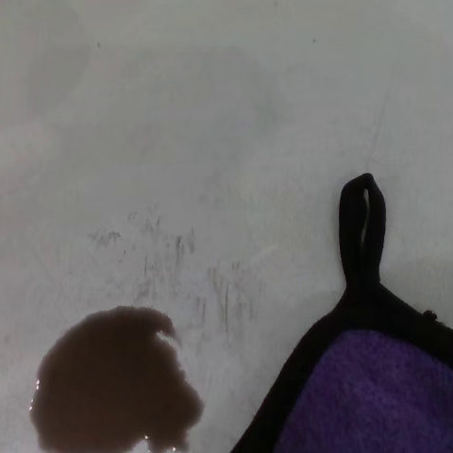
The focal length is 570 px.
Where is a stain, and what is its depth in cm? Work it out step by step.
Position in the image: (114, 382)
Edges: (37, 379), (186, 379)
Size in pixels = 186 - 37 = 149 px
Actual size ≈ 5.2 cm
Distance = focal length * actual size / size in pixels = 570 * 5.2 / 149 = 19.9 cm
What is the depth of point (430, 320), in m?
0.20
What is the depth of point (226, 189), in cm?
23.1
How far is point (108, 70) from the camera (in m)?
0.25
